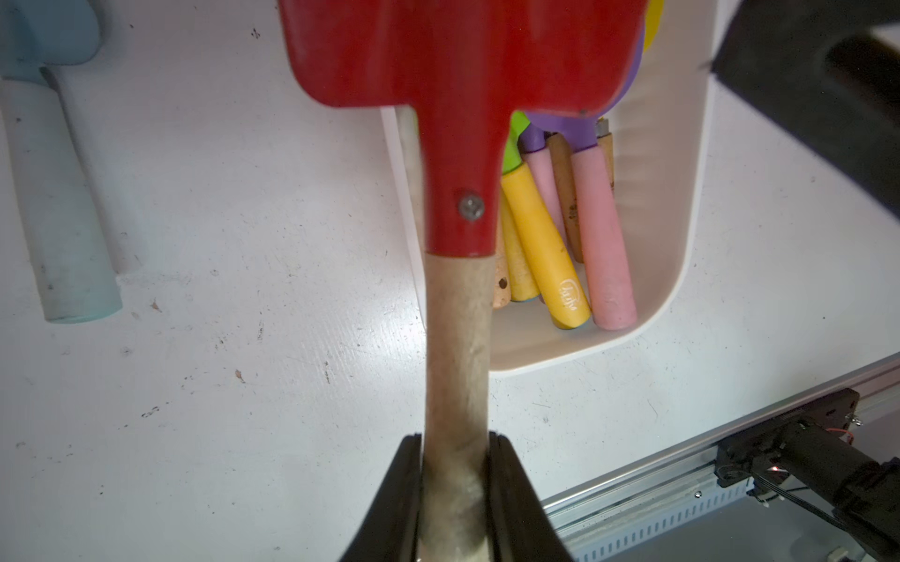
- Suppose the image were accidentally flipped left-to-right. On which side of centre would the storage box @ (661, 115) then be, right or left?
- left
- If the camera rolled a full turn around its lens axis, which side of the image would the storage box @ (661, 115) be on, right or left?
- right
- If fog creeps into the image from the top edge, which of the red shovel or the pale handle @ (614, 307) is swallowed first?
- the red shovel
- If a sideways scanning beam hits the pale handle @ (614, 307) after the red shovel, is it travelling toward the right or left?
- right
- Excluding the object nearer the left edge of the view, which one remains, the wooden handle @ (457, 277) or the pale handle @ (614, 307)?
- the pale handle
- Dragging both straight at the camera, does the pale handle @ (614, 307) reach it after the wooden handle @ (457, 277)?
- yes
